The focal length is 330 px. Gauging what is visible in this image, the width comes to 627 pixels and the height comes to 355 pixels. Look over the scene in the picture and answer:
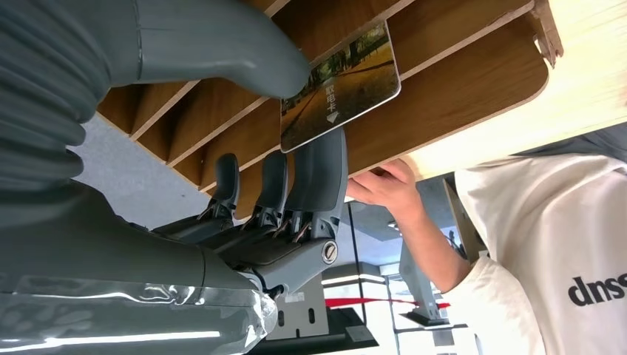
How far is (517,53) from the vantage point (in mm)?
168
